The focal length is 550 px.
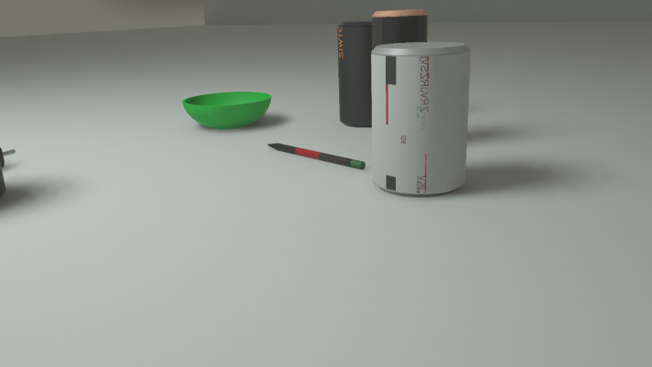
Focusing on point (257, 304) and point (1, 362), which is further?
point (257, 304)

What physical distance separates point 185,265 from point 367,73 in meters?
0.388

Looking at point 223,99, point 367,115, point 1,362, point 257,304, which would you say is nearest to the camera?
point 1,362

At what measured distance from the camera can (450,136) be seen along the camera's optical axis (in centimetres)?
40.6

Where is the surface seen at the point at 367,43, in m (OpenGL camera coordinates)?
(0.048, 0.160, -0.633)

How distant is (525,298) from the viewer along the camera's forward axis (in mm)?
273

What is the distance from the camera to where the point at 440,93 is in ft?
1.291

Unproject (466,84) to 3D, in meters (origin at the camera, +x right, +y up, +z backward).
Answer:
(0.103, 0.073, -0.406)

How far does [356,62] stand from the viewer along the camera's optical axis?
0.642 m

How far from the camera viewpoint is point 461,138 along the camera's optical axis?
0.415m

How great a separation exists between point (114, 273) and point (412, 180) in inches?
8.48

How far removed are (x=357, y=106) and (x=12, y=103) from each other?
651mm

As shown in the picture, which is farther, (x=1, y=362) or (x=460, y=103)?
(x=460, y=103)

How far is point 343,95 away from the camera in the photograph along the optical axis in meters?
0.668

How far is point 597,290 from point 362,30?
42.8 cm

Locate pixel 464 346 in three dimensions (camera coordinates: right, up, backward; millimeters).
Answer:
(59, -70, -237)

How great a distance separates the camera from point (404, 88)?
39.5 centimetres

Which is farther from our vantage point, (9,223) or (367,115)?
(367,115)

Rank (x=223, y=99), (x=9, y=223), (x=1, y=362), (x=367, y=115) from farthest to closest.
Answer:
1. (x=223, y=99)
2. (x=367, y=115)
3. (x=9, y=223)
4. (x=1, y=362)

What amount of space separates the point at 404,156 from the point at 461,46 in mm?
88

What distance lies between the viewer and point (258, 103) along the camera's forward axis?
66.9 cm

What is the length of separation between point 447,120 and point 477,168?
10.3 centimetres

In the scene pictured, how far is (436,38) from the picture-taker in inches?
89.26
